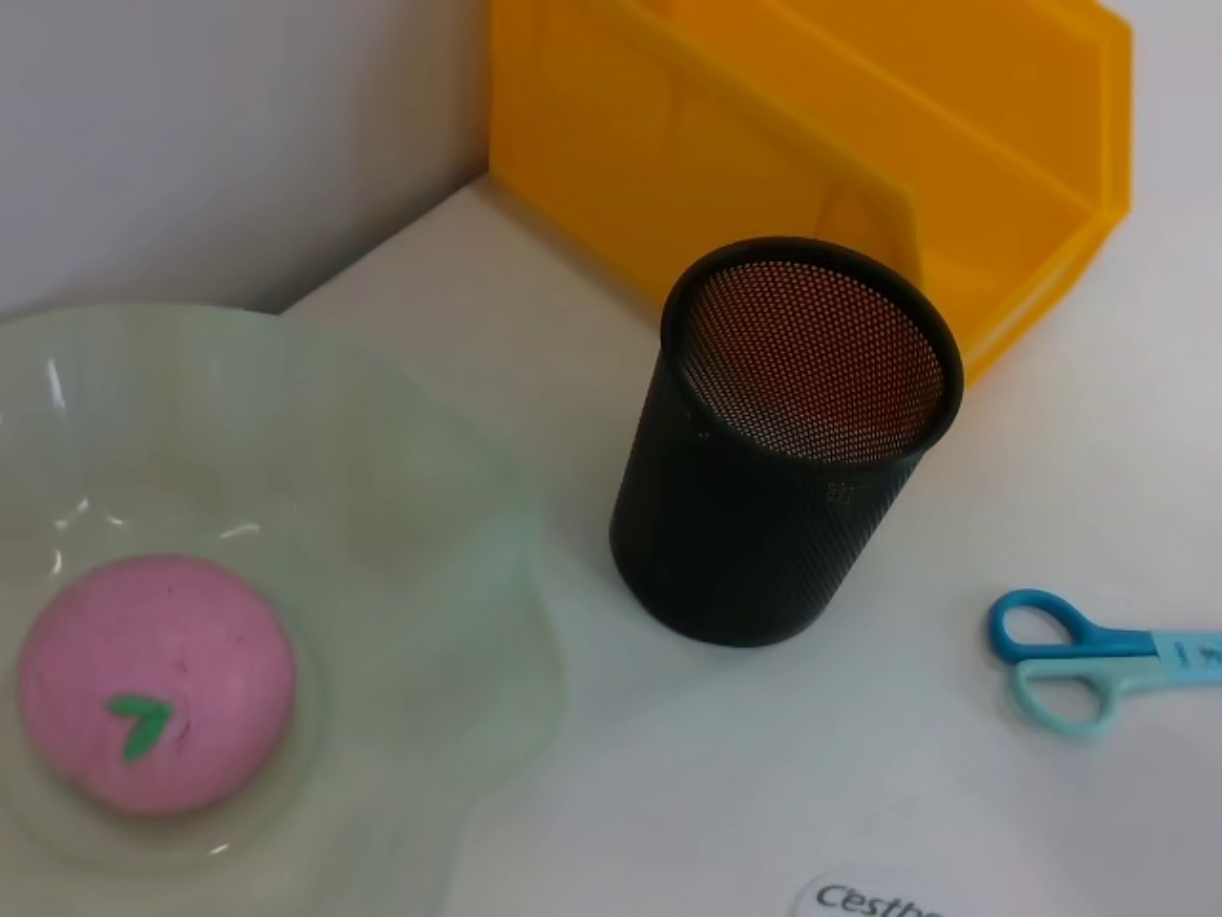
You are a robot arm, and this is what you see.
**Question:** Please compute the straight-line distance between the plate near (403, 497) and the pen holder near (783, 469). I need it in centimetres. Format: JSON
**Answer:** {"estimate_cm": 12.2}

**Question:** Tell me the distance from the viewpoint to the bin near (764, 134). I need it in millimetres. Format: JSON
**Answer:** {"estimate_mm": 353}

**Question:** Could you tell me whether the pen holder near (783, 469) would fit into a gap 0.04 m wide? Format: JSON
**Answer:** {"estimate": false}

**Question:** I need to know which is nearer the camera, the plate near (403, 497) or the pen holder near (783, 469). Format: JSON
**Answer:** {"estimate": "pen holder"}

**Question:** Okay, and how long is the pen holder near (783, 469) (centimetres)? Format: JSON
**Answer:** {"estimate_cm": 12.7}

